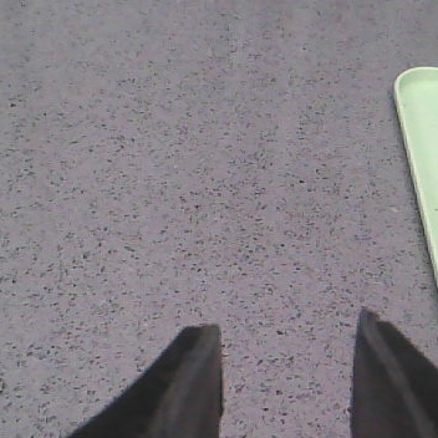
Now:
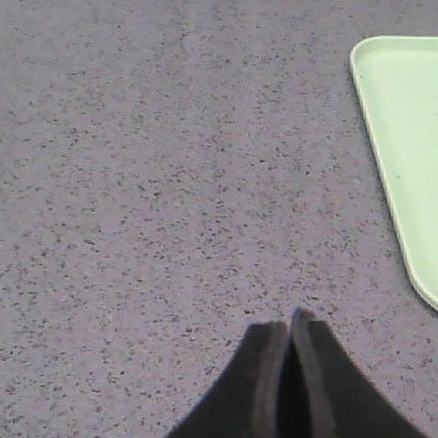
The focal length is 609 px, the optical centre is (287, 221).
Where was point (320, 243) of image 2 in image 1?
[355, 269]
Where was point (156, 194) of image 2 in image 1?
[196, 207]
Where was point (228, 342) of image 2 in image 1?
[259, 362]
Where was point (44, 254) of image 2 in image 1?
[85, 257]
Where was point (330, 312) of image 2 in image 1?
hidden
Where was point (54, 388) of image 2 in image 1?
[87, 391]
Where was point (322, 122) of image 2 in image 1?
[364, 148]
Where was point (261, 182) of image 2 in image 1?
[300, 203]
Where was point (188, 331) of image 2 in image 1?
hidden
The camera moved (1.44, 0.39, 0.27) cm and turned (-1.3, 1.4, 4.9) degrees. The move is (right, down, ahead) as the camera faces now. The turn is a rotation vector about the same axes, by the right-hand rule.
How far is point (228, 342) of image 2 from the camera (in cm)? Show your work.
Match in image 1: (259, 362)
Lens distortion: small
Without the rotation = (259, 362) rotated by (1.3, -1.4, -4.9) degrees = (256, 350)
Shift in x = 256 − 228 = 28 px
Pixels from centre = 256 − 287 = -31 px
Depth = (focal length × move right − pixels from centre × move ahead) ÷ shift = (609 × 1.44 − (-31) × 0.27) ÷ 28 = (876.96 − (-8.37)) ÷ 28 = 885.33 ÷ 28 = 31.6 cm
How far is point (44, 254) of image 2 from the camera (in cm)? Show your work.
Match in image 1: (85, 257)
Lens distortion: small
Without the rotation = (85, 257) rotated by (1.3, -1.4, -4.9) degrees = (72, 261)
Shift in x = 72 − 44 = 28 px
Pixels from centre = 72 − 287 = -215 px
Depth = (focal length × move right − pixels from centre × move ahead) ÷ shift = (609 × 1.44 − (-215) × 0.27) ÷ 28 = (876.96 − (-58.05)) ÷ 28 = 935.01 ÷ 28 = 33.4 cm
